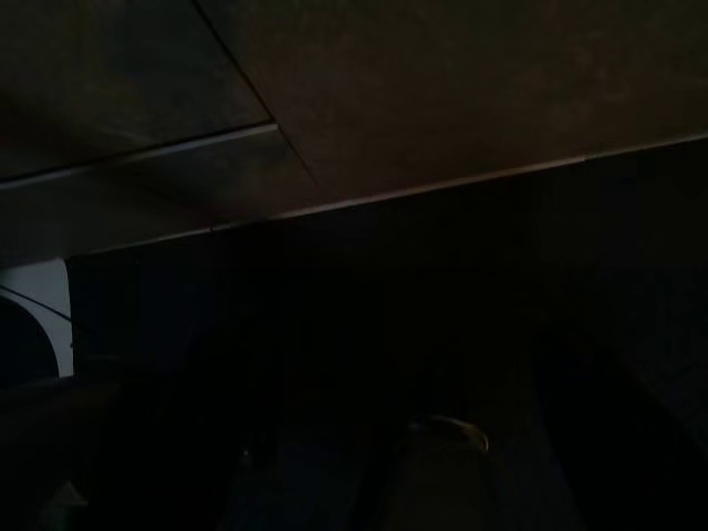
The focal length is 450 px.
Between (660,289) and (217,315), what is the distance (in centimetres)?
61.9

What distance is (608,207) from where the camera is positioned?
59.5cm

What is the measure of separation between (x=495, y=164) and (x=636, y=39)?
238 mm

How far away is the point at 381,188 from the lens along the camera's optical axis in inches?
22.60

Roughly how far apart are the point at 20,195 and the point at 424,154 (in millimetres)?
392

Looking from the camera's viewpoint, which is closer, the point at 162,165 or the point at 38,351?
the point at 162,165

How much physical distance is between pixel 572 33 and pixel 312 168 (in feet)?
0.846

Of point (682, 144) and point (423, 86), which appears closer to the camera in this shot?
point (423, 86)

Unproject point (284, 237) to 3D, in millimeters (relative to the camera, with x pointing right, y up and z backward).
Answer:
(-98, 29, -664)

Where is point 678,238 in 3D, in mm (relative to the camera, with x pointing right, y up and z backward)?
(432, 23, -577)

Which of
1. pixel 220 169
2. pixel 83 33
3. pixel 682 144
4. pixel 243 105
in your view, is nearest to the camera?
pixel 83 33

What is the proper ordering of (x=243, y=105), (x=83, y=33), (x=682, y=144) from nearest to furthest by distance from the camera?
(x=83, y=33)
(x=243, y=105)
(x=682, y=144)

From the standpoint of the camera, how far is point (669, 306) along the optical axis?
0.564 meters

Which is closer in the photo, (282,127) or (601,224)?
(282,127)

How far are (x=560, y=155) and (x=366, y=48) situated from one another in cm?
37.7

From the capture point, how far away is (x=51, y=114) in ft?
0.967

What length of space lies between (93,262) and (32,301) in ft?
0.429

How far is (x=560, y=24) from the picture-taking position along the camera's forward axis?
0.932 feet

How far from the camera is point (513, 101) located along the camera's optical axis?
37.5 cm

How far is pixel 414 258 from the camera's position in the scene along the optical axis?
0.626 m

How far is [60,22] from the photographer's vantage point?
22.1 cm

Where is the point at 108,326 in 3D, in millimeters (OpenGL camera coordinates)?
(-388, -114, -709)

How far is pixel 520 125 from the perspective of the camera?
1.419ft
